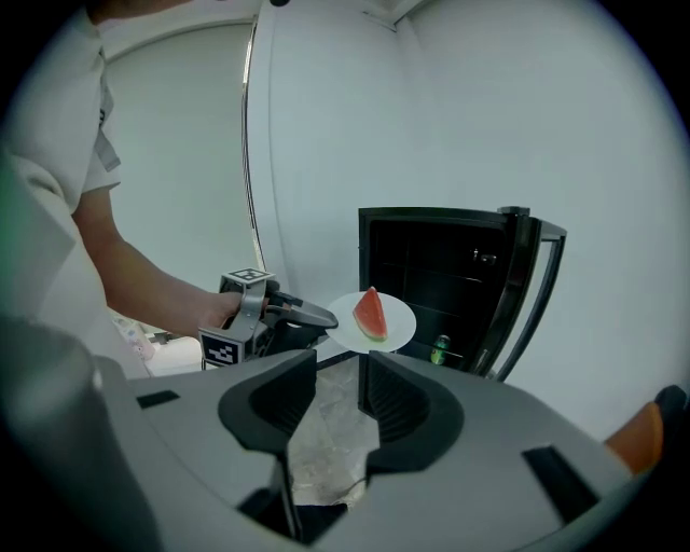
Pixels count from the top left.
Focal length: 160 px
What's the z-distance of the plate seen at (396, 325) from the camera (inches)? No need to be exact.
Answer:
That's 9in.
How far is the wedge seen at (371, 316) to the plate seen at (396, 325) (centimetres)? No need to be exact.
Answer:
Best guess: 4cm.
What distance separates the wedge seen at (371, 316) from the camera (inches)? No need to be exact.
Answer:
Looks like 9in.
